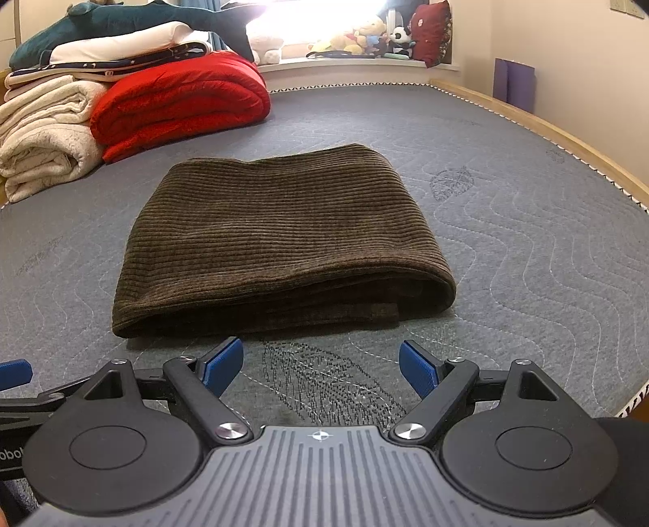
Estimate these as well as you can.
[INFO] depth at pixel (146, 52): 67.2 centimetres
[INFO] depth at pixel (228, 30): 77.0 centimetres
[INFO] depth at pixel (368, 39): 125.2 centimetres
